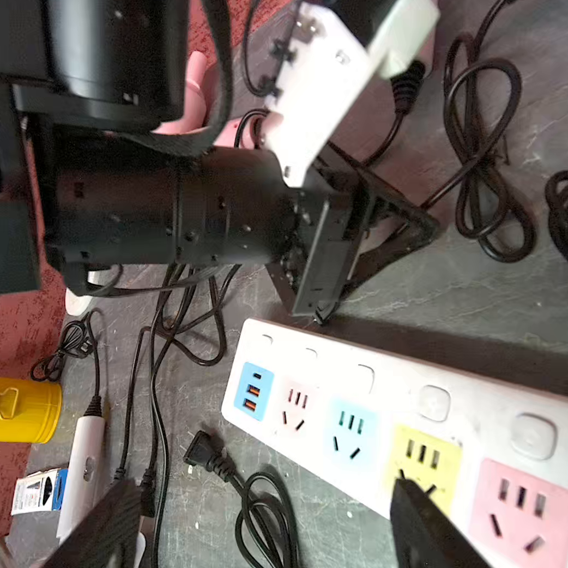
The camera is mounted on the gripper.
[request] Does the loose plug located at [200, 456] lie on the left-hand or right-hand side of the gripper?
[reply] left
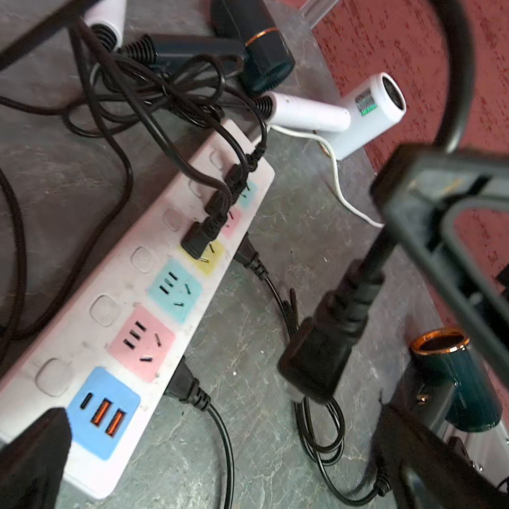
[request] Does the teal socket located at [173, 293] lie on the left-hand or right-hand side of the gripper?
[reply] left
